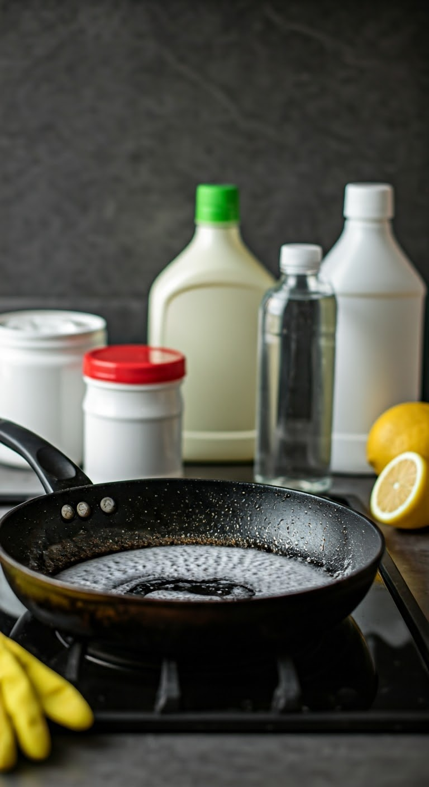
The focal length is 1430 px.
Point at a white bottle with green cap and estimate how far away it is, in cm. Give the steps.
Pixel: (214, 327)
Edge pixels: (209, 185), (217, 459)
Size in pixels = sqrt((217 - 209)^2 + (459 - 185)^2) = 274 px
Actual size: about 24.2 cm
Depth = focal length * actual size / size in pixels = 1430 * 24.2 / 274 = 126.3 cm
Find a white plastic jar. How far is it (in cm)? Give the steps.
Pixel: (132, 412)
Edge pixels: (129, 477), (136, 345)
Size in pixels = sqrt((136 - 129)^2 + (477 - 345)^2) = 132 px
Actual size: about 11.0 cm
Depth = focal length * actual size / size in pixels = 1430 * 11.0 / 132 = 119.2 cm
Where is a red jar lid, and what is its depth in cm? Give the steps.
Pixel: (134, 364)
Edge pixels: (84, 363), (184, 365)
Size in pixels = sqrt((184 - 84)^2 + (365 - 363)^2) = 100 px
Actual size: about 8.3 cm
Depth = focal length * actual size / size in pixels = 1430 * 8.3 / 100 = 118.7 cm
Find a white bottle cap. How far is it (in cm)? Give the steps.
Pixel: (368, 200)
Edge pixels: (344, 200), (392, 200)
Size in pixels = 392 - 344 = 48 px
Actual size: about 4.2 cm
Depth = focal length * actual size / size in pixels = 1430 * 4.2 / 48 = 125.1 cm
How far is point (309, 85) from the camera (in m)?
1.360
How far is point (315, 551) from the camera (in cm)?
103.7
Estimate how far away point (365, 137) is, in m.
1.372
